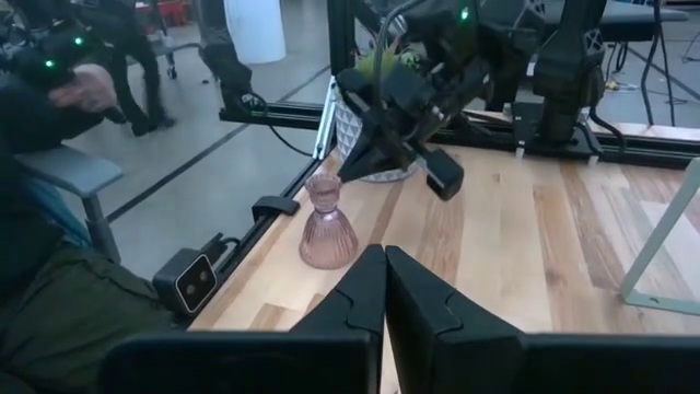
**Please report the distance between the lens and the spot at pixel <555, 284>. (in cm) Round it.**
36 cm

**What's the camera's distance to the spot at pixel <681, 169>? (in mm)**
531 mm

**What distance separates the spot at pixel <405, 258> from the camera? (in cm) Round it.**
9 cm

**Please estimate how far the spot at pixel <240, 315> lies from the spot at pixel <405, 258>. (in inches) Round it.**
11 in

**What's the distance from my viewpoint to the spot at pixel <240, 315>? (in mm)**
336 mm

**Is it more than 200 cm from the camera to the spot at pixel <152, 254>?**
no

